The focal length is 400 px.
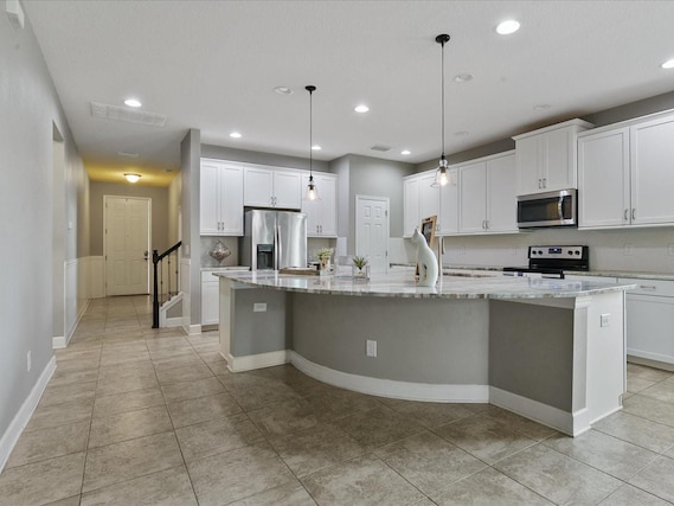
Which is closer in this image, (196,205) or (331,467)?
(331,467)

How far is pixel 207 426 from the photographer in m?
2.51

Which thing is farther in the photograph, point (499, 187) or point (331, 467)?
point (499, 187)

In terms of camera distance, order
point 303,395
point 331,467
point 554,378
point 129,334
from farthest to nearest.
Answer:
point 129,334 → point 303,395 → point 554,378 → point 331,467

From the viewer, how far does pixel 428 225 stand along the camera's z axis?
3.14 metres

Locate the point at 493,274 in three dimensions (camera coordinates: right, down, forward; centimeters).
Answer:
(148, 20, 369)

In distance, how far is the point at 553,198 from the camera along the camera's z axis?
4.52 m

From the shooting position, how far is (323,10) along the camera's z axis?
8.43ft

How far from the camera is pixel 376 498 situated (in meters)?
1.74

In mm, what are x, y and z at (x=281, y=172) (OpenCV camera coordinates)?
(-864, -1264, 6276)

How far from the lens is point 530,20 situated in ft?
8.64

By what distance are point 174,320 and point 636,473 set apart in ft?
18.2

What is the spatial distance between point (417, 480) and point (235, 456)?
0.95 metres

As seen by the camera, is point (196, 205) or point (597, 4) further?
point (196, 205)

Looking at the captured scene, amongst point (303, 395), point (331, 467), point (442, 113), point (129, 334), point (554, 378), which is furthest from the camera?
point (129, 334)

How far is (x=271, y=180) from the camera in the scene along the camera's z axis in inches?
244

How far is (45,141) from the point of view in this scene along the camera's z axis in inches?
133

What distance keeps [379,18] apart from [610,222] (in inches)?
125

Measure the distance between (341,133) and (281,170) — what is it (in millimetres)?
1394

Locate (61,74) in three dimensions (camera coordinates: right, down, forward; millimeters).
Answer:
(-2408, -1565, 3574)

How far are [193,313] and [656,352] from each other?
16.8ft

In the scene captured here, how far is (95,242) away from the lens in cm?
903

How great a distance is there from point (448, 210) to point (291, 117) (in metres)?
2.85
